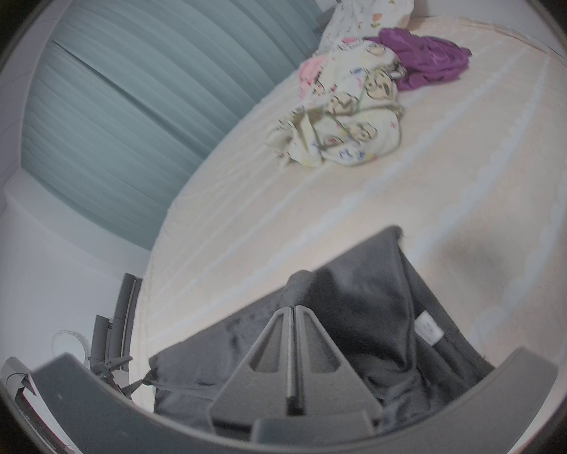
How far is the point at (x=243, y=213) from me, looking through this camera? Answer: 30.3cm
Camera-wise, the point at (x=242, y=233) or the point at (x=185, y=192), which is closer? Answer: the point at (x=242, y=233)
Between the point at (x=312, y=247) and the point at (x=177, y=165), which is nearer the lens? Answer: the point at (x=312, y=247)
